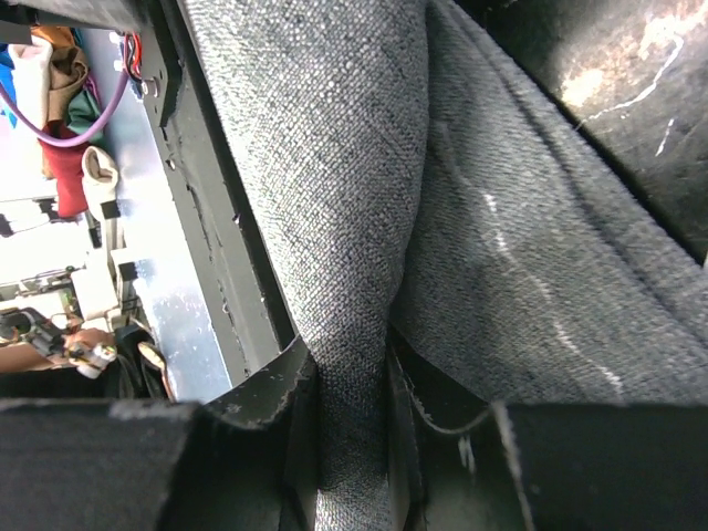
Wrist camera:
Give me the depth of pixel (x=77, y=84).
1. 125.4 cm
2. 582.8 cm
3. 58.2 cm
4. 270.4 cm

3. 58.2 cm

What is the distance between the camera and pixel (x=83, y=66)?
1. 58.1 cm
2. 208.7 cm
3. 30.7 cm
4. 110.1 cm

1. 58.1 cm

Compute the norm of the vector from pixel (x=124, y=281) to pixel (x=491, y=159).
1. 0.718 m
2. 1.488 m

1. 0.718 m

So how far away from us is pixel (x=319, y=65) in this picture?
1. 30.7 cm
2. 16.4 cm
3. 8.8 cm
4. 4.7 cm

3. 8.8 cm

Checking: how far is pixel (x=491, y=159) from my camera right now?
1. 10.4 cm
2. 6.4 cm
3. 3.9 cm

1. 10.4 cm

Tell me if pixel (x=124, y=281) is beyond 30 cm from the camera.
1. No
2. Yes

2. Yes

